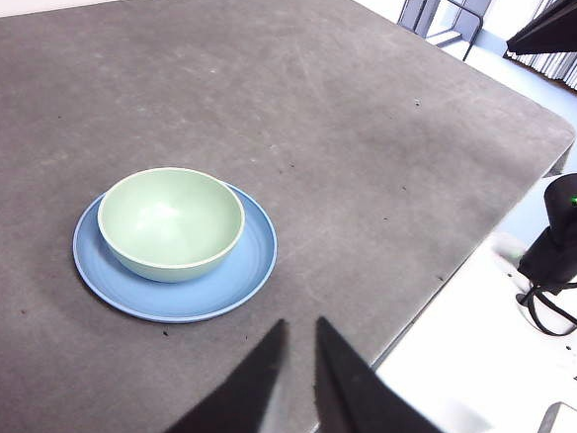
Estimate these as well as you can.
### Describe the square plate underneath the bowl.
The plate underneath the bowl is round, not square.

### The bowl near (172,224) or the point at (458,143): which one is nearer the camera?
The bowl near (172,224).

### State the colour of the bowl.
The bowl is pale green.

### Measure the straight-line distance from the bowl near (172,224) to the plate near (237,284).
11.0cm.

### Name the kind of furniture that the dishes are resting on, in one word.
Table

